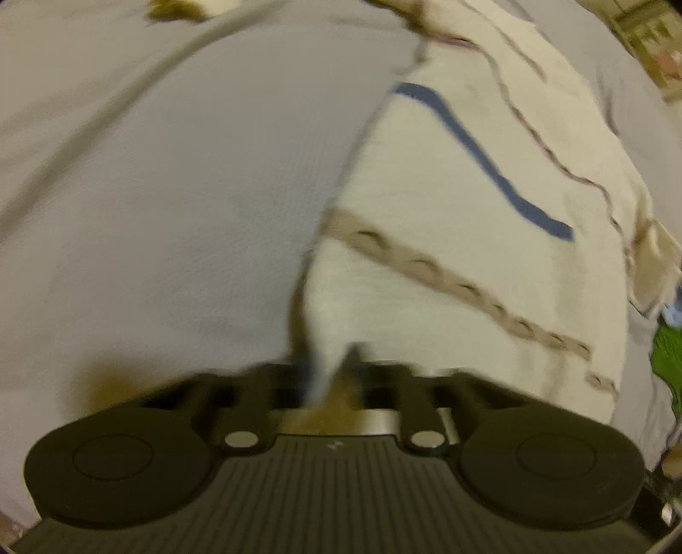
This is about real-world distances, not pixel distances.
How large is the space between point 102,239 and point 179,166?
4.2 cm

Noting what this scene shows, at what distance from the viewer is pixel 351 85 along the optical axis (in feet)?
0.498

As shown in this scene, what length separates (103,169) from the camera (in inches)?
3.85

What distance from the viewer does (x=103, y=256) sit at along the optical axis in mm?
97

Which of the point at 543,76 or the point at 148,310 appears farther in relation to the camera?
the point at 543,76

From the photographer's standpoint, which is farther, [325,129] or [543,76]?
[543,76]

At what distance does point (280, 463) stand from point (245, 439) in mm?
11

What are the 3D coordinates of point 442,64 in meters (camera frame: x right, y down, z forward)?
(0.084, -0.166, 0.202)

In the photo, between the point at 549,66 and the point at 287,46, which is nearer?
the point at 287,46

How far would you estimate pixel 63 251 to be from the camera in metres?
0.089

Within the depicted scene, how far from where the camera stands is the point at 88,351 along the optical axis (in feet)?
0.306

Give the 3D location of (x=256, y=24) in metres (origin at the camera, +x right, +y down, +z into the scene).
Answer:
(-0.044, -0.140, 0.134)

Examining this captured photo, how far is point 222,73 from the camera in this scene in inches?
4.81

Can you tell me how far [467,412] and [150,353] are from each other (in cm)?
10.9

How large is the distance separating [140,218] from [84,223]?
2.5 cm

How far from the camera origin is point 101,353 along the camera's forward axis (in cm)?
9.6

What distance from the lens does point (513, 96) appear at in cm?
23.5

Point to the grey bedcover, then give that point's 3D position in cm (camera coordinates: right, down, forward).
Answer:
[171,192], at (-6.4, -3.2, 10.9)
